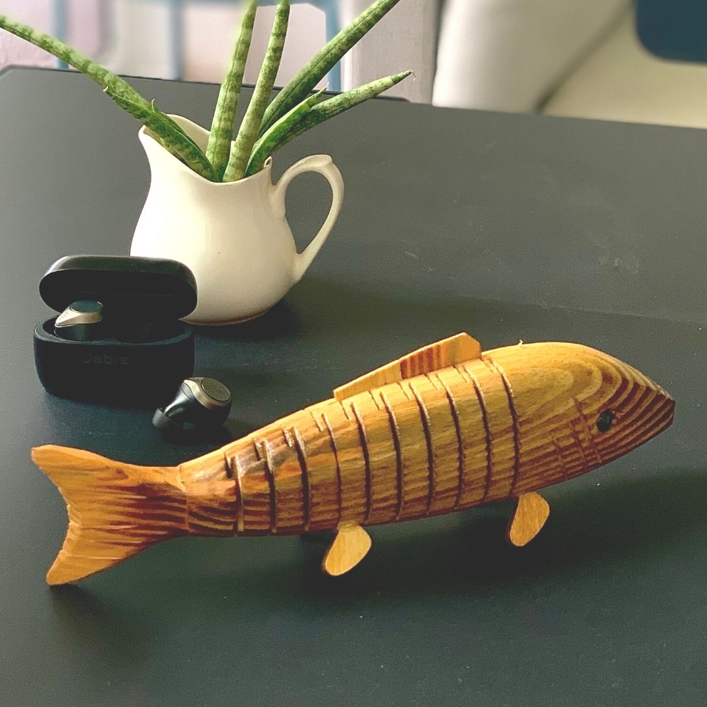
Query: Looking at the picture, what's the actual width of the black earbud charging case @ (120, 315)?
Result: 6.7 cm
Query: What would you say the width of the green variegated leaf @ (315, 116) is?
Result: 1.1 cm
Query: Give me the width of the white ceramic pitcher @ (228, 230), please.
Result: 7.5 cm
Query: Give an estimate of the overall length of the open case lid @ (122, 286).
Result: 6.0 cm
